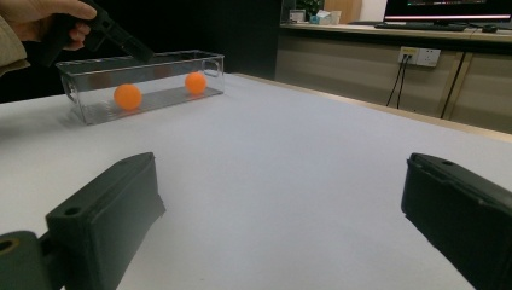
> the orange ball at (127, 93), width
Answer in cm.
3.9 centimeters
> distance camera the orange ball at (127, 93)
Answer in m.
0.387 meters
